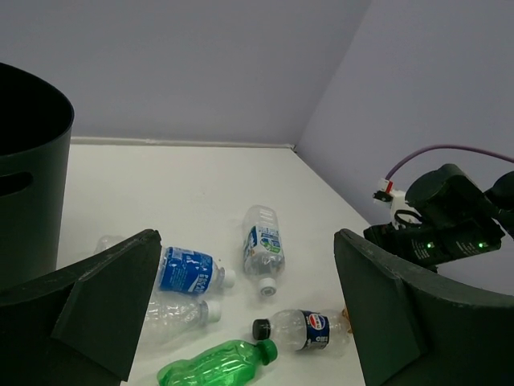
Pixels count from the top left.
The green bottle lies roughly 29.8 centimetres from the fingertips.
